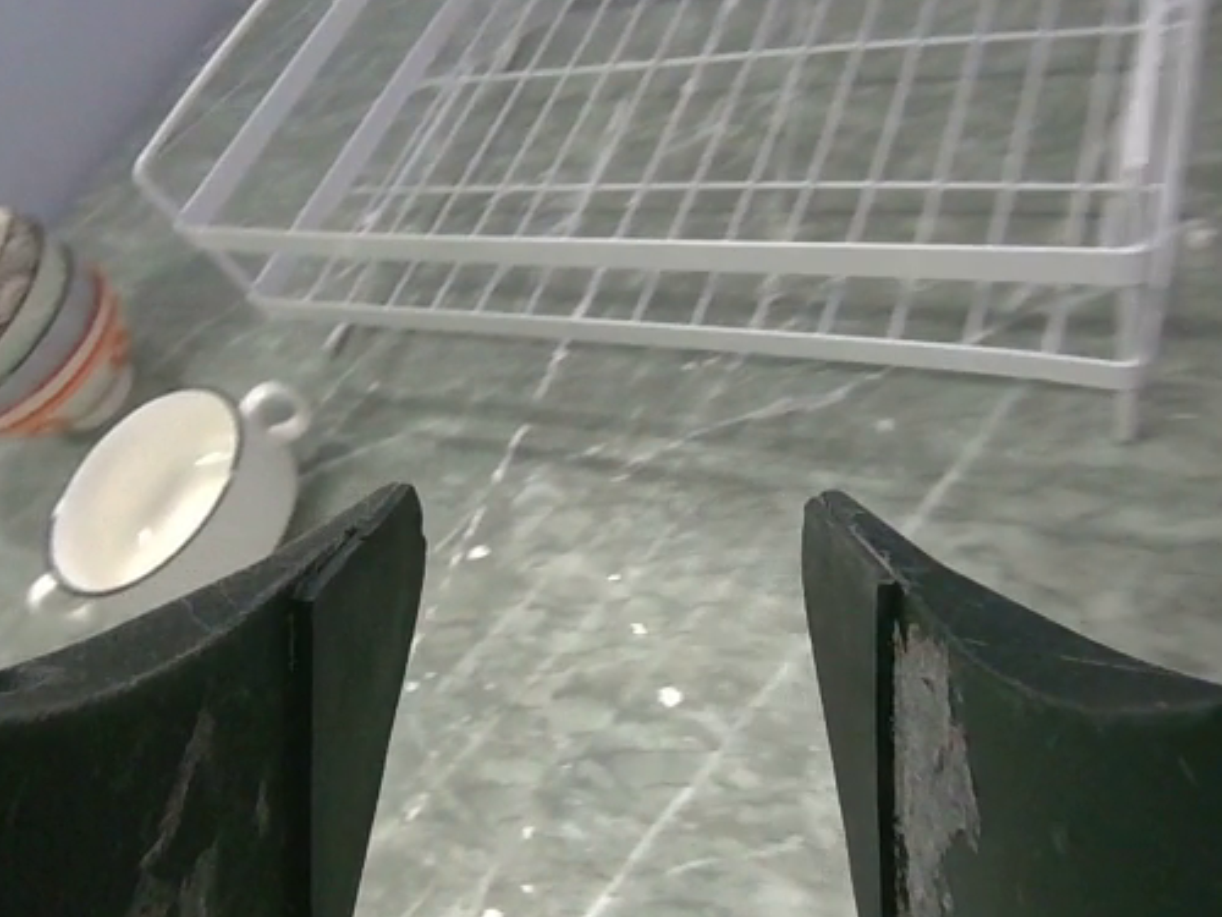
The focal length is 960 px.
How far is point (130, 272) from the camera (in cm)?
65.0
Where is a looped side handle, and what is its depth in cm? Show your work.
Position in the image: (292, 421)
Endpoints: (249, 389), (306, 430)
Size in pixels = √((306 - 249)² + (430 - 389)²) = 70 px
True size ≈ 3.5 cm
Distance from the camera = focal length · true size / size in pixels = 960 · 3.5 / 70 = 48.0 cm
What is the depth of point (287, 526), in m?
0.458
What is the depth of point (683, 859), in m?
0.313
